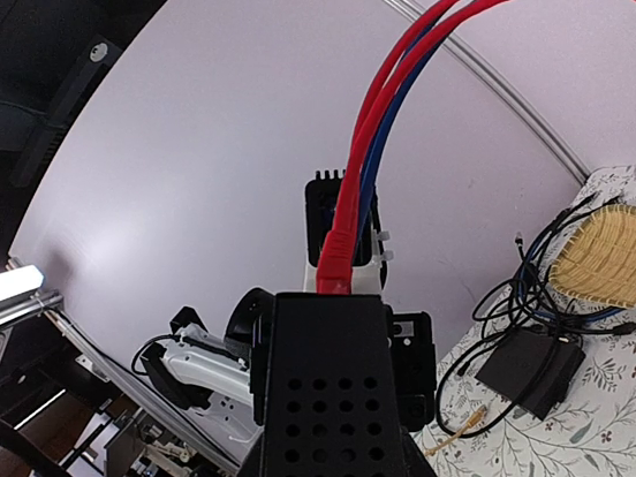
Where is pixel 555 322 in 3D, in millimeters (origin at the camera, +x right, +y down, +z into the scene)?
(330, 115, 468)

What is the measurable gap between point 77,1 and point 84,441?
4.166 m

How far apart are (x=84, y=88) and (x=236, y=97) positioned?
2.376 metres

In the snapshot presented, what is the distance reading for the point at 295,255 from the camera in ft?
2.524

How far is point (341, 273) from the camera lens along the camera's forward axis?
12.0cm

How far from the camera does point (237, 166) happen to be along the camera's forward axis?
2.472ft

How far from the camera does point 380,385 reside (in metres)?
0.076

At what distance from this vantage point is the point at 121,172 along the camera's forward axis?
76.2 centimetres

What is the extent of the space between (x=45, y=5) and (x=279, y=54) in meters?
2.613

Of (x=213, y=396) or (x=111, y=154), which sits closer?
(x=213, y=396)

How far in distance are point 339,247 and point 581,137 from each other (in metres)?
0.748

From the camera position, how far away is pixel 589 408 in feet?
1.095

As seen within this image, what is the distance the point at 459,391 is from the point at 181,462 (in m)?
1.168

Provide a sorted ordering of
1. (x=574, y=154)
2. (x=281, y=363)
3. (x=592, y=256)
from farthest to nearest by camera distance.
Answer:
(x=574, y=154), (x=592, y=256), (x=281, y=363)

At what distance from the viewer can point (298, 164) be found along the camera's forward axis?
0.749m

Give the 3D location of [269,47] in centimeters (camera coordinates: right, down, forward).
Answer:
(-10.0, -38.2, 72.3)

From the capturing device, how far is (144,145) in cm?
75.4

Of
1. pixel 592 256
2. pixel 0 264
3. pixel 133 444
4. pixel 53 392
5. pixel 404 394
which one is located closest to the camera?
pixel 404 394

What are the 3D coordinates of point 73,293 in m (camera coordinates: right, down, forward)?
(-0.583, 0.127, 0.805)

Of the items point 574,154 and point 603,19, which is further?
point 574,154

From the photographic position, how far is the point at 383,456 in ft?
0.212

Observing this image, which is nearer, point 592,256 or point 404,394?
point 404,394

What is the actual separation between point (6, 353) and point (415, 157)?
5.089 metres
